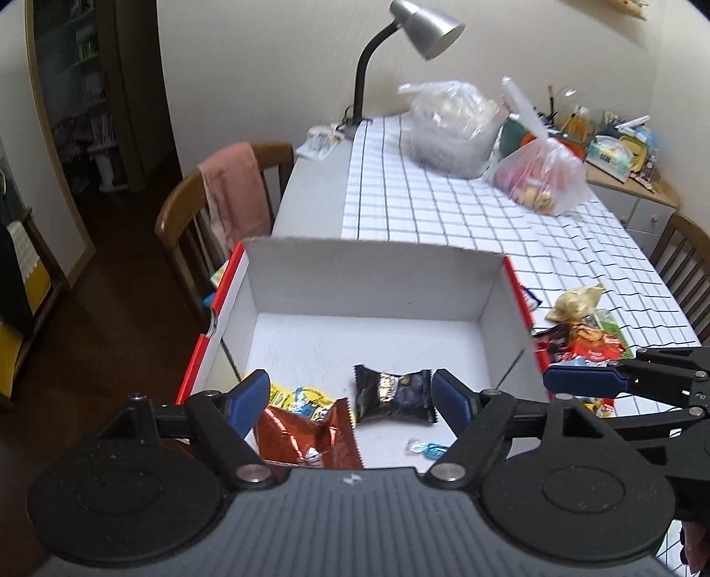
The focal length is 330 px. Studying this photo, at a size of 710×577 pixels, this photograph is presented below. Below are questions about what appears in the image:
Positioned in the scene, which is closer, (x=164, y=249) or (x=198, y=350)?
(x=198, y=350)

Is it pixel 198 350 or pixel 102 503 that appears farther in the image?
pixel 198 350

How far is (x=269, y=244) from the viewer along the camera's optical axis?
1.073 feet

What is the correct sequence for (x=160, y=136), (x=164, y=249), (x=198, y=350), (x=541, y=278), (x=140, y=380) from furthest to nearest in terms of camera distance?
1. (x=160, y=136)
2. (x=140, y=380)
3. (x=164, y=249)
4. (x=541, y=278)
5. (x=198, y=350)

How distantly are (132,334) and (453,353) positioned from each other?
1.41 metres

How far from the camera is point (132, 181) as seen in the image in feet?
7.08

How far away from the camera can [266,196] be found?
0.79 meters

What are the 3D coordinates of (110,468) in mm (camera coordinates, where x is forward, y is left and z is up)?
(49, 51, -37)

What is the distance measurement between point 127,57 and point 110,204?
119.5cm

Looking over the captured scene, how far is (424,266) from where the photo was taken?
34.0 centimetres

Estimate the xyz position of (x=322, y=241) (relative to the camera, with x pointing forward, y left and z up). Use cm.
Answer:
(32.6, 2.9, 5.3)

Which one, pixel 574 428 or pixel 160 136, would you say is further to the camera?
pixel 160 136

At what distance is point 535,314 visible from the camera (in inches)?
16.06

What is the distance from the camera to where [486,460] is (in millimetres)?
63

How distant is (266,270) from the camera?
1.146ft

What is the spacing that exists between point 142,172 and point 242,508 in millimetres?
2822

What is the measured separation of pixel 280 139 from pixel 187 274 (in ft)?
1.97

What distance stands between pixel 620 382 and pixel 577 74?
1.22 m

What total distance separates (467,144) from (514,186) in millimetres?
135

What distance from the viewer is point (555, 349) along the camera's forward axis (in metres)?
0.34

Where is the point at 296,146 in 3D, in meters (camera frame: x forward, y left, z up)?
(1.001, 0.181, 0.489)

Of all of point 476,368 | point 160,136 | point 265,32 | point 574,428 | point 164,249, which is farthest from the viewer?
point 160,136

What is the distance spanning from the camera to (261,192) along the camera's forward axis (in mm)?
765
